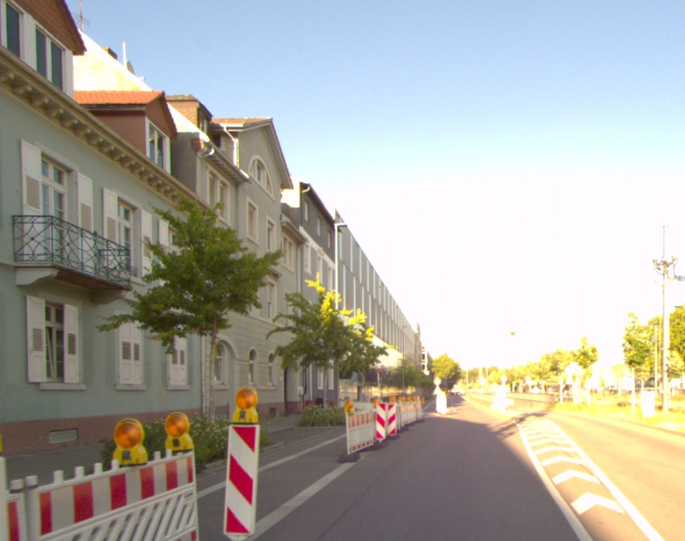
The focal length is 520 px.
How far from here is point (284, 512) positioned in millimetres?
7218

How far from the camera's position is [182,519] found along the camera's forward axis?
4990 millimetres

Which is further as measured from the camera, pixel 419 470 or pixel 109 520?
pixel 419 470

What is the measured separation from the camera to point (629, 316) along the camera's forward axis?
93.2 feet

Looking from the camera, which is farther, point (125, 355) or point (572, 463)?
point (125, 355)

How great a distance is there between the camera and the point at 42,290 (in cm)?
1459

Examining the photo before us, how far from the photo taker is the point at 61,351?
579 inches

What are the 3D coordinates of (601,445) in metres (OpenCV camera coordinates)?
(6.85, 4.43, 12.09)

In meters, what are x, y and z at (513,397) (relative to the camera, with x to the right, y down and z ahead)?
(25.97, 18.45, 73.65)

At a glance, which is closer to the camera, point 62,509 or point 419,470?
point 62,509

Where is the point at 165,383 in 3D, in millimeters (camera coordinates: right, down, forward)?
(-5741, 3935, 19055)

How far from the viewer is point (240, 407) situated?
949 inches

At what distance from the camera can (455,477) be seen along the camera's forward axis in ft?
29.6

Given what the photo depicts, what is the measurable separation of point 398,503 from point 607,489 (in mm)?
3255

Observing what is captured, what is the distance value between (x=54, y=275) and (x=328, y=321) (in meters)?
12.3

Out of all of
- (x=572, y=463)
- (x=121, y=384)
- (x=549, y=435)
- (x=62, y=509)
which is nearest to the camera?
(x=62, y=509)

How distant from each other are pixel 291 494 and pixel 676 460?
300 inches

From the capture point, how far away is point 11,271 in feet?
45.0

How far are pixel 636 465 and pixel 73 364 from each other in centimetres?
1399

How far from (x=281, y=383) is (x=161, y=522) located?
84.6ft

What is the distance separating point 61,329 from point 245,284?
491 cm

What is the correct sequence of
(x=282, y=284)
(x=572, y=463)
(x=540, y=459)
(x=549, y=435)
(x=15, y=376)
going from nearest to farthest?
(x=572, y=463) → (x=540, y=459) → (x=15, y=376) → (x=549, y=435) → (x=282, y=284)

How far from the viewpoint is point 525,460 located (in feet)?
33.8
